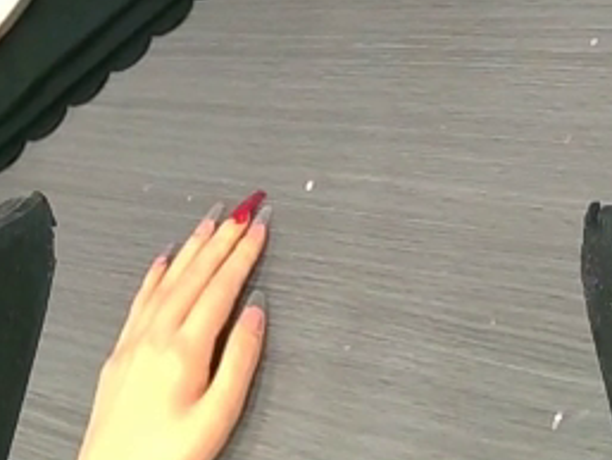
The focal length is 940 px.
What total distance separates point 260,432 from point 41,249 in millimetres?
350

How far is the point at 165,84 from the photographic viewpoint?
23.83 inches

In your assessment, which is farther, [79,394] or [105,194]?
[105,194]

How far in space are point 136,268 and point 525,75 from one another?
0.25m

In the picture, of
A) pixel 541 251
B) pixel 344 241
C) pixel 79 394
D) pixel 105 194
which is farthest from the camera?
pixel 105 194

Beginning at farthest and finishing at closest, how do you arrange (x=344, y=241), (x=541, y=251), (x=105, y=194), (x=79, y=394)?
(x=105, y=194), (x=79, y=394), (x=344, y=241), (x=541, y=251)

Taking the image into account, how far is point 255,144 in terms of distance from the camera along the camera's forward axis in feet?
1.82

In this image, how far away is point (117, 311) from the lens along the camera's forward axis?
0.56 metres

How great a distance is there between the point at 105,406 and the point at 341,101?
210mm

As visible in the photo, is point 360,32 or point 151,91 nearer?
point 360,32

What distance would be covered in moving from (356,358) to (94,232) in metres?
0.20

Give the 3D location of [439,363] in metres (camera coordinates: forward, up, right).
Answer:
(0.459, -0.063, 0.064)

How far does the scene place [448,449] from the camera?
443mm

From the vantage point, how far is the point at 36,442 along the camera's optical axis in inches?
21.64

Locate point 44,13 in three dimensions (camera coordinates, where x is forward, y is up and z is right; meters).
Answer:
(0.670, 0.158, -0.191)

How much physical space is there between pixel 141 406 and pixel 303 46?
0.757 ft

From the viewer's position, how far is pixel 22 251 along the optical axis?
5.61 inches

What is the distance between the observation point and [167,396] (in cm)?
48.0

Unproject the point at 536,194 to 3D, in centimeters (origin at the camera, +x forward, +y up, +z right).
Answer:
(46.6, 1.8, 11.6)

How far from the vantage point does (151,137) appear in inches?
23.39

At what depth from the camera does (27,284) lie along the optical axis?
146mm

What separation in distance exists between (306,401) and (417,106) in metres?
0.17
